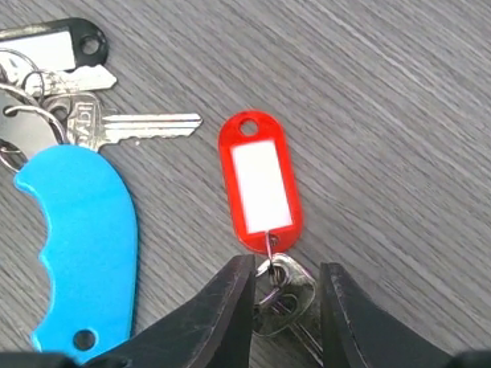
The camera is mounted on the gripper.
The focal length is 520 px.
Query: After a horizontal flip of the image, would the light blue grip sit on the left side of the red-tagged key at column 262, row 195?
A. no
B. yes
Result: A
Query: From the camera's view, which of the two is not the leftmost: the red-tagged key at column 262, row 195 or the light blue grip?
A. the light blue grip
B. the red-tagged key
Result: B
